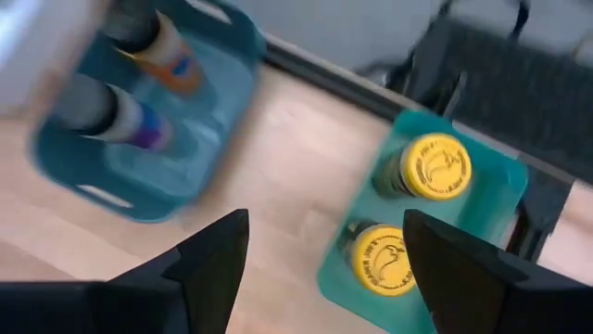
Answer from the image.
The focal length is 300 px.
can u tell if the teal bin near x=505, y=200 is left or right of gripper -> Right.
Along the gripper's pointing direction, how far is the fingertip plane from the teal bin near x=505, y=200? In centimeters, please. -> 15.2 centimeters.
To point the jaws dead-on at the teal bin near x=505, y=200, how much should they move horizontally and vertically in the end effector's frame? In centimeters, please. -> 17.9 centimeters right, 6.9 centimeters down.
